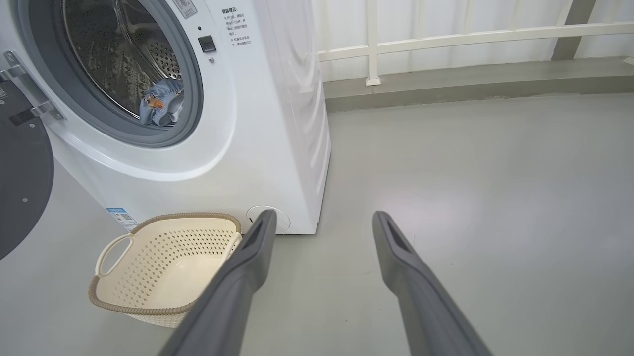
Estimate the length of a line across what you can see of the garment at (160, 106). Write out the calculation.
Physical span: about 10.2 cm
Edge pixels: (158, 126), (164, 79)
Span in the image = sqrt((164 - 158)^2 + (126 - 79)^2) = 47 px
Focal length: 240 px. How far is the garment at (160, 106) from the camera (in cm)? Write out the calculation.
Distance = focal length * physical span / span in the image = 240 * 10.2 / 47 = 52.1 cm
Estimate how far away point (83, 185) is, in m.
0.576
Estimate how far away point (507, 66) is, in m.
1.069
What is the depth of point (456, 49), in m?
1.106
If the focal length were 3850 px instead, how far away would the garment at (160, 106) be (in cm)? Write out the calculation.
Distance = focal length * physical span / span in the image = 3850 * 10.2 / 47 = 835.5 cm
